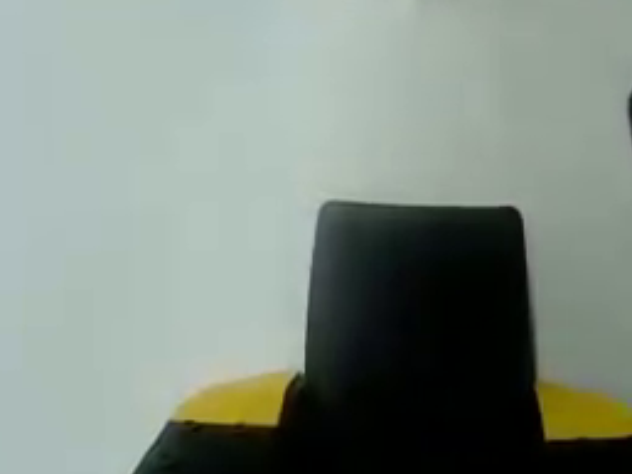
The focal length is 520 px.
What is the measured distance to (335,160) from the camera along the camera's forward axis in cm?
16.1

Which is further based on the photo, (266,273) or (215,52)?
(215,52)

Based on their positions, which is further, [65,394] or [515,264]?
[65,394]

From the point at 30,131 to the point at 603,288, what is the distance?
8.13 inches

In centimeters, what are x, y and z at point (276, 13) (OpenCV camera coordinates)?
(-1.8, -8.8, 19.5)

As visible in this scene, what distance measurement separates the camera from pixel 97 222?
0.526ft

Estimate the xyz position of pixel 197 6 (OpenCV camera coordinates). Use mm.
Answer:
(-53, -95, 203)

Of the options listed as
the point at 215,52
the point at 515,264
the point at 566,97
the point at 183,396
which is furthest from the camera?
the point at 215,52

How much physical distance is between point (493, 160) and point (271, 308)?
0.263 feet

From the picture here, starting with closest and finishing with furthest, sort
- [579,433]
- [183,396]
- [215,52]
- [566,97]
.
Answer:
[579,433], [183,396], [566,97], [215,52]

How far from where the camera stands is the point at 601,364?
0.404 ft

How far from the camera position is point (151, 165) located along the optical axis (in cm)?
16.8

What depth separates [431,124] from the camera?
16.3cm

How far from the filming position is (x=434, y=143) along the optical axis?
0.160 m

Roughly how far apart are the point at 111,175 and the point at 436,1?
14.1 cm

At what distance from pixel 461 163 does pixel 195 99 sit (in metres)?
0.095

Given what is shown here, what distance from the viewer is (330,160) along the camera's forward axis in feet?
0.530

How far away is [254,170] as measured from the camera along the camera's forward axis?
163 millimetres

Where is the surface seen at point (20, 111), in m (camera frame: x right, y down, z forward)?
(-0.123, -0.045, 0.187)

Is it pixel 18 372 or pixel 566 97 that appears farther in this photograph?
pixel 566 97

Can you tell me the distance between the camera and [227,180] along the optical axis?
16.2cm

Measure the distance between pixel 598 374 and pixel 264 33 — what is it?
16.5 centimetres

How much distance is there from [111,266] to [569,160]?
0.481 ft
